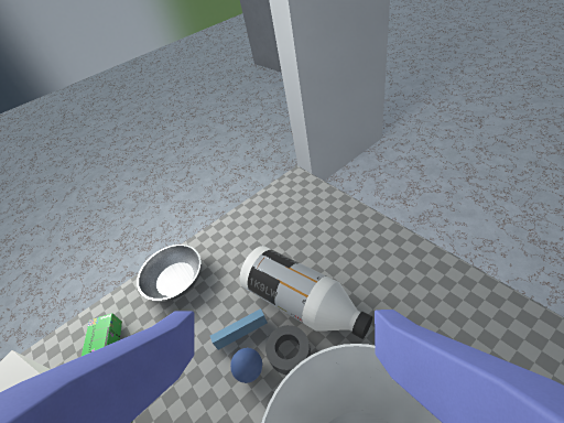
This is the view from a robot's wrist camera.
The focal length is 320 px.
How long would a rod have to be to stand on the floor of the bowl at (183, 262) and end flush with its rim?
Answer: 0.9in.
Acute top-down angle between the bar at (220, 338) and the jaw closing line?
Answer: 26 deg.
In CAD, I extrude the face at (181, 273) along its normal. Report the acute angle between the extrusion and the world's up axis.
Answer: 0 deg.
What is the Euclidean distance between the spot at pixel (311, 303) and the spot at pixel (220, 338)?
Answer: 5.3in.
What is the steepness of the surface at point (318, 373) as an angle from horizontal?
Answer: 85 deg.
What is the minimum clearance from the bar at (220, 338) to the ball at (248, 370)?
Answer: 1.1in.
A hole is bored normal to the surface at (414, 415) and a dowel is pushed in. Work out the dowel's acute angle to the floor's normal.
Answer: 77 deg.
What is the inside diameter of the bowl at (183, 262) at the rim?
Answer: 4.0in.
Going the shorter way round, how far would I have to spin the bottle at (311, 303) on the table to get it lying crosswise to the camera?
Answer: 36 deg.
